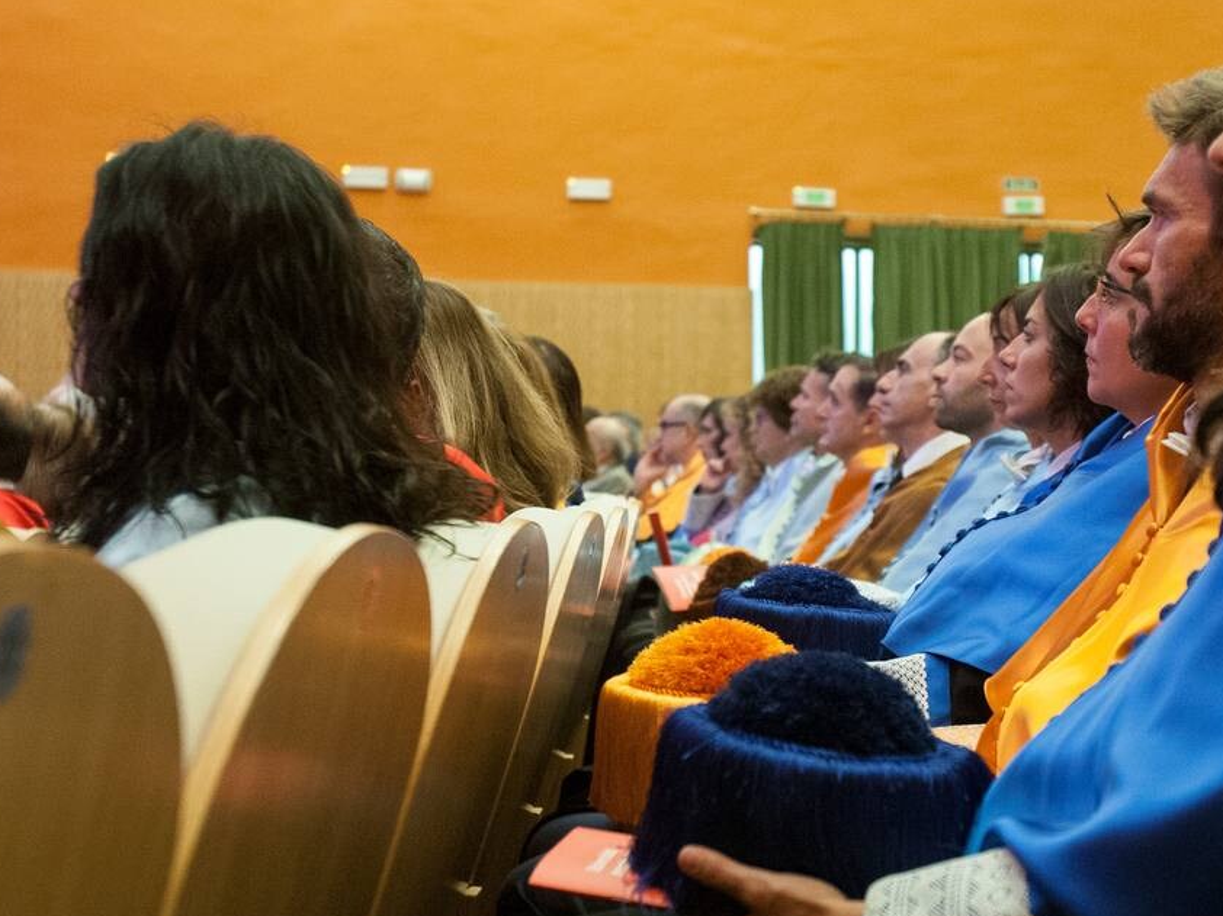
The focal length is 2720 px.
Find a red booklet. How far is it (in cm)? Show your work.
Pixel: (594, 867)
Edge pixels: (541, 858), (665, 897)
Size in the image = √((665 - 541)² + (897 - 858)²) = 130 px
Real size ≈ 9.3 cm
Distance = focal length × real size / size in the image = 2720 × 9.3 / 130 = 194.6 cm
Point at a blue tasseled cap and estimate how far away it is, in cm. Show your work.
Pixel: (805, 780)
Edge pixels: (648, 794), (982, 764)
Size in the image = √((982 - 648)² + (794 - 764)²) = 335 px
Real size ≈ 23.3 cm
Distance = focal length × real size / size in the image = 2720 × 23.3 / 335 = 189.2 cm
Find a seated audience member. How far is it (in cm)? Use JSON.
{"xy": [1178, 346], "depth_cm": 243.0}
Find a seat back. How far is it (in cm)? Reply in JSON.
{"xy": [525, 748], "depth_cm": 263.1}
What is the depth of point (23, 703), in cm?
120.1
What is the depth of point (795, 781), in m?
1.858
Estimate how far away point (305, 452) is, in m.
2.094
